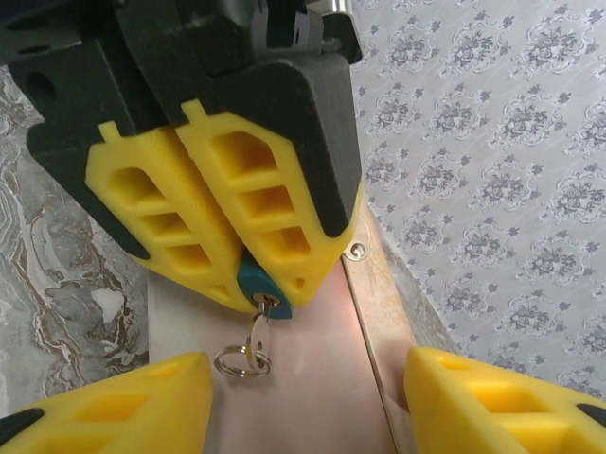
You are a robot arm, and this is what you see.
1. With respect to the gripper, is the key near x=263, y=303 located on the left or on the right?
Left
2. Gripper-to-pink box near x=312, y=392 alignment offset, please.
Right by 0.001 m, down by 0.013 m
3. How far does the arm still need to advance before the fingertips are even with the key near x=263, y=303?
0.012 m
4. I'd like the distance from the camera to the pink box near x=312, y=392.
0.102 m
